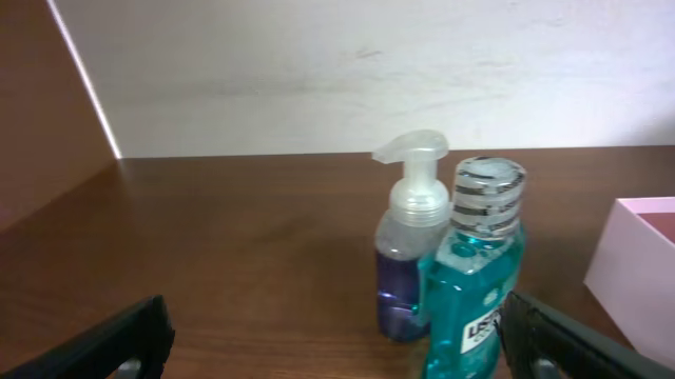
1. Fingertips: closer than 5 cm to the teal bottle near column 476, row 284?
No
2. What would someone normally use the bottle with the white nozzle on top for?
It is used to dispense a liquid, such as soap, by pressing down on the top.
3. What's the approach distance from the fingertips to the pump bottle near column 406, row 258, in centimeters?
Around 12.1 cm
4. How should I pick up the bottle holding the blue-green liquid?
Grip its body firmly and keep it upright
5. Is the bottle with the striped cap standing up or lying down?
Standing upright
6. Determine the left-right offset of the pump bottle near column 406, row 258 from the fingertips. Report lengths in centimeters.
Right by 4.8 cm
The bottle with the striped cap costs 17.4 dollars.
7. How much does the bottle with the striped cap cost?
17.4 dollars
